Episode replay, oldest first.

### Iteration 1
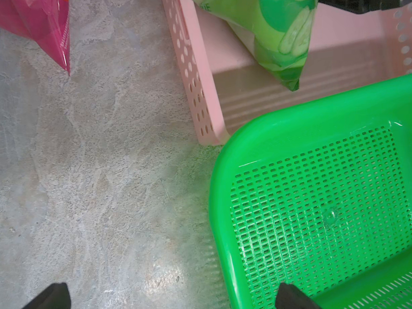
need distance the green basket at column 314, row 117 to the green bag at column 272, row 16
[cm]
8.0 cm or so.
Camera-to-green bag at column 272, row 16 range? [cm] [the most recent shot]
Roughly 18.6 cm from the viewpoint.
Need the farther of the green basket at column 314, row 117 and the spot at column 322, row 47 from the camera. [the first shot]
I'd go with the spot at column 322, row 47.

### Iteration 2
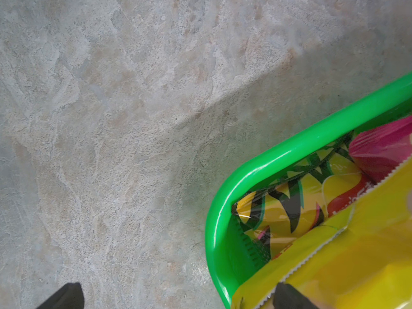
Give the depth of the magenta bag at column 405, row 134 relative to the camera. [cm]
About 15.7 cm.
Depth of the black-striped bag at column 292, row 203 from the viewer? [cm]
Somewhere near 17.3 cm.
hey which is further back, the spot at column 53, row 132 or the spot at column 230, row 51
That would be the spot at column 230, row 51.
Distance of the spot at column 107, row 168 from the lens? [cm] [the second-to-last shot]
It's roughly 22.1 cm from the lens.
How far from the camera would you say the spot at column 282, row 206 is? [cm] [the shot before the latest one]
Maybe 28.5 cm.
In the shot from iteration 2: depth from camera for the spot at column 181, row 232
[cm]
Approximately 24.4 cm.
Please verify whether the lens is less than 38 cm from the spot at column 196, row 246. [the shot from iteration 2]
Yes.
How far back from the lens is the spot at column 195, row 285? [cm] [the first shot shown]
24.8 cm.
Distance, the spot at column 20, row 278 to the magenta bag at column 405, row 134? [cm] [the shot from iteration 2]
Just about 38.1 cm.
